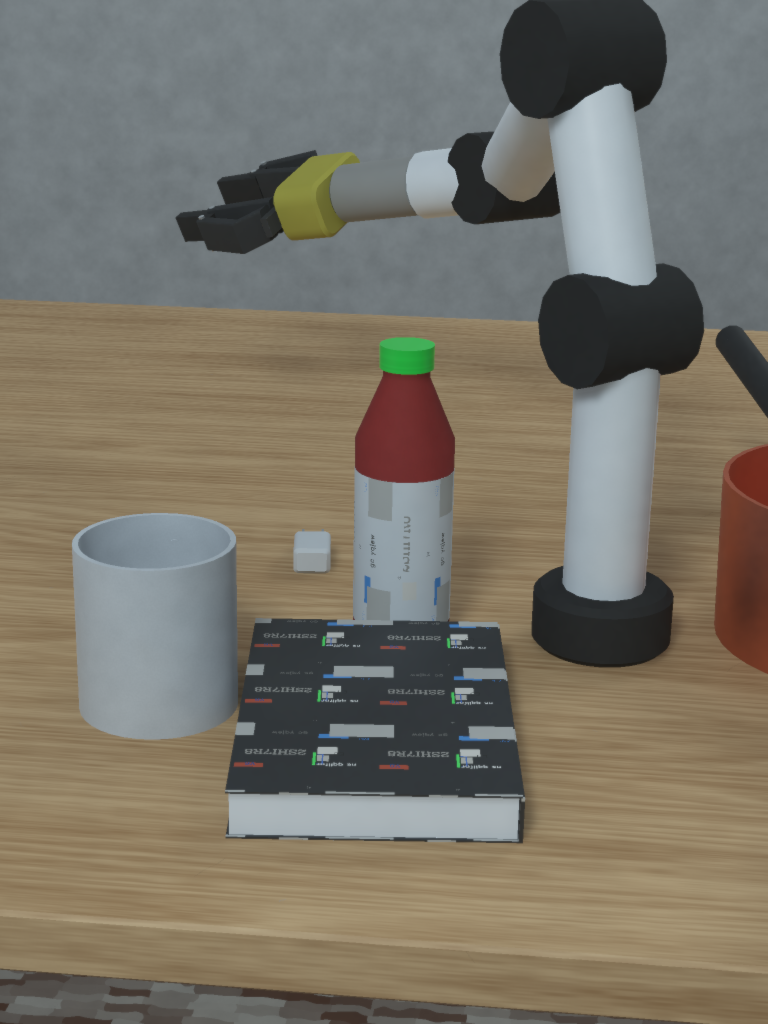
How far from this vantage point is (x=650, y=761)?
0.877 metres

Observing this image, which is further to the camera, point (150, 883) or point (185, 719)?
point (185, 719)

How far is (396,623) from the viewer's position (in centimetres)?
97.4

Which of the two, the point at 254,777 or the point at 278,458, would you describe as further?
the point at 278,458

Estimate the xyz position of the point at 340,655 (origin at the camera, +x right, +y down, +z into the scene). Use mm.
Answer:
(-23, 76, 932)

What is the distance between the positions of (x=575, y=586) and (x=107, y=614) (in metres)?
0.270

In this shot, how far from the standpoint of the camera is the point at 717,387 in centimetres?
153.1

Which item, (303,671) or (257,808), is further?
(303,671)

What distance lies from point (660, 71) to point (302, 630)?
1.167ft

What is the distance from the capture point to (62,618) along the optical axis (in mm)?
1032

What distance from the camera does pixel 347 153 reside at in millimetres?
1288

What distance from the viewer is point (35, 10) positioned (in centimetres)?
393.0

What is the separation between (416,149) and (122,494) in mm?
2987

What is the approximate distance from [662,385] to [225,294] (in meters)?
2.747

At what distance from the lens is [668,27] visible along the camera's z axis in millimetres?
4046

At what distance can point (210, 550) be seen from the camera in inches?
36.63

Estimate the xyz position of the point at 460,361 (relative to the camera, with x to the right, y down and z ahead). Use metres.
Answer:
(0.069, -0.137, 1.599)
